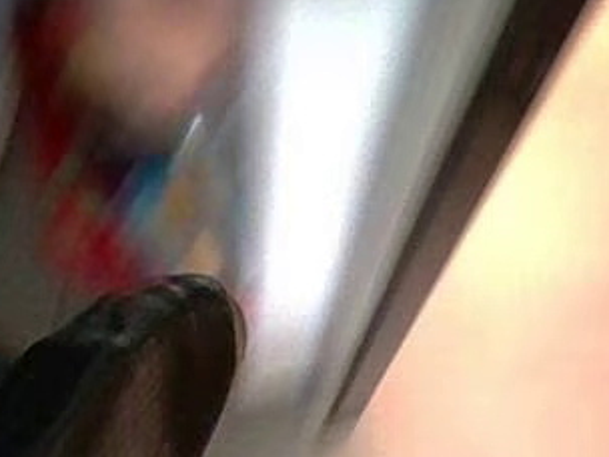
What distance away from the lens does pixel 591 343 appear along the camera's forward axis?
850 mm

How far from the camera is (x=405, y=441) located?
799 millimetres

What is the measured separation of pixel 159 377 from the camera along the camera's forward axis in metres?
0.081

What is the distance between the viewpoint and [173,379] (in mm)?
86

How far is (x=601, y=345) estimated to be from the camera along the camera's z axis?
2.790 feet

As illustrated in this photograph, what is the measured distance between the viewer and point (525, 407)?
2.684 feet

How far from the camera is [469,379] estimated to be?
0.824 m

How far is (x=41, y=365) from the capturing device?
74 millimetres

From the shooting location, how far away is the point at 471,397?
817 mm
